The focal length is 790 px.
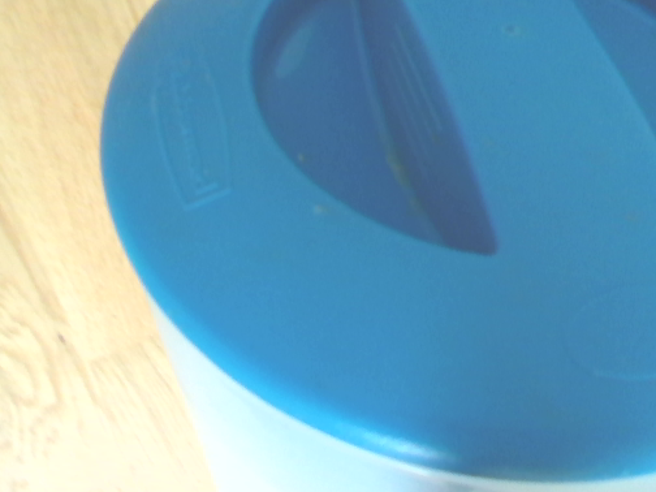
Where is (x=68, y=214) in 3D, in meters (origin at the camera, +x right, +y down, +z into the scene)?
(-0.124, -0.015, 0.377)

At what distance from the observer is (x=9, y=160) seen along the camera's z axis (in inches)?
14.55

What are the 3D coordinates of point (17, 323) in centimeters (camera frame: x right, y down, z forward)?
(-14.9, 3.7, 38.0)

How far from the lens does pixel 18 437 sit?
1.278ft

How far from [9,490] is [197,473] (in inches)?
3.63

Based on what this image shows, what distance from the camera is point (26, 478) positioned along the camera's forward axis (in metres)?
0.394

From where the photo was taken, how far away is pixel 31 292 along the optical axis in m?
0.379

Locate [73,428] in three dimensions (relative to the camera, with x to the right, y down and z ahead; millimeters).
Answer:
(-127, 92, 394)

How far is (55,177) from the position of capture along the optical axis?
374mm

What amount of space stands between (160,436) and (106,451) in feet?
0.091

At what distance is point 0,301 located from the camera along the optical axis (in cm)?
37.7

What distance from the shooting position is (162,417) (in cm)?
40.1

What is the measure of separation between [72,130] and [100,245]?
2.19 inches

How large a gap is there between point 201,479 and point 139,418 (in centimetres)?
4.7

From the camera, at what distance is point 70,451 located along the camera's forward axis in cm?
39.6

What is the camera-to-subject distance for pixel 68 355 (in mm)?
387
